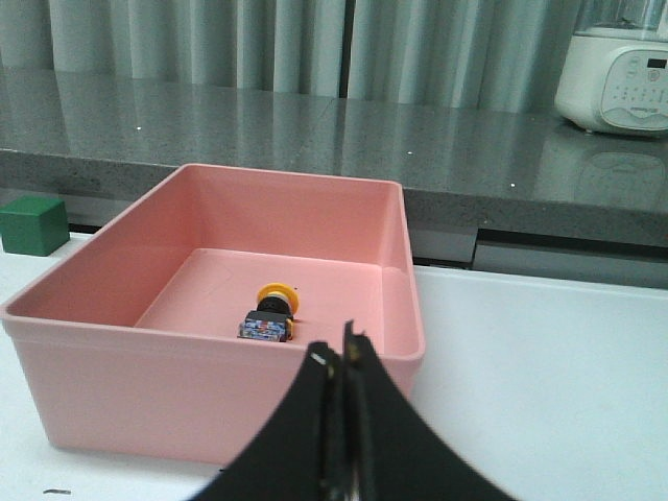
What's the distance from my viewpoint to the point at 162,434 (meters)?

0.316 meters, roughly.

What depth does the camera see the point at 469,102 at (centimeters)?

Its depth is about 115.1 centimeters.

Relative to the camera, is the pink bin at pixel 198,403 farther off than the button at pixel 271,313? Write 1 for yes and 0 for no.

0

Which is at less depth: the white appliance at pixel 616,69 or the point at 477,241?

Pretty sure it's the point at 477,241.

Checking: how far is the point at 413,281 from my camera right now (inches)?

Approximately 13.9 inches.

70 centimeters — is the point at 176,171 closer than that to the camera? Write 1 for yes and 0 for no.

1

